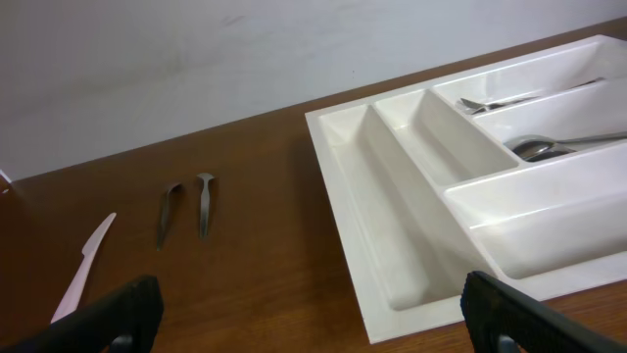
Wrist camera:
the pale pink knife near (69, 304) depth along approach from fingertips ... 16.6 centimetres
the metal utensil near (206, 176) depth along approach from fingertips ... 34.6 centimetres
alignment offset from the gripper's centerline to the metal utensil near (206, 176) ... Left: 15.8 centimetres, then down: 13.1 centimetres
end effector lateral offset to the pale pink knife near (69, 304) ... Left: 25.7 centimetres
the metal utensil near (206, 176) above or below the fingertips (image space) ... Above
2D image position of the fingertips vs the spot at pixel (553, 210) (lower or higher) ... Lower
